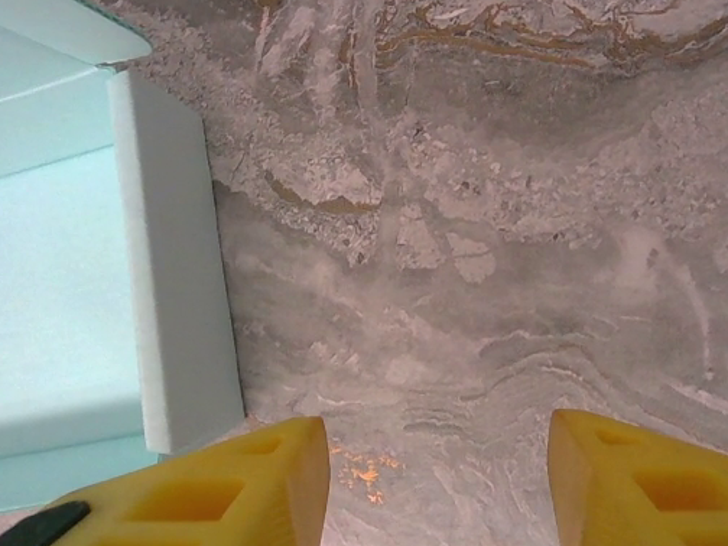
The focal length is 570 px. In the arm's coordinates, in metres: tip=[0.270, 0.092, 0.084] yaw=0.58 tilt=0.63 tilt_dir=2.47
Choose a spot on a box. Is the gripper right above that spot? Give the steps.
Box: pixel (104, 367)
Going straight down, the gripper lands at: (492, 386)
Gap right in the image ≈ -0.129 m
Gap up in the image ≈ 0.006 m
Image right, in the arm's axes = (cos(yaw), sin(yaw)) = (cos(0.58), sin(0.58)) = (0.836, 0.548)
Image up, in the arm's axes = (-sin(yaw), cos(yaw)) = (-0.548, 0.836)
Move = gap right × image right + gap up × image up = -0.129 × (0.836, 0.548) + 0.006 × (-0.548, 0.836) = (-0.111, -0.066) m
Goal = tip + move = (0.270, 0.092) + (-0.111, -0.066) = (0.159, 0.026) m
Distance to move = √((-0.111)² + (-0.066)²) = 0.129 m
Lined up (within 0.02 m)? 0.129 ≥ 0.02, so no
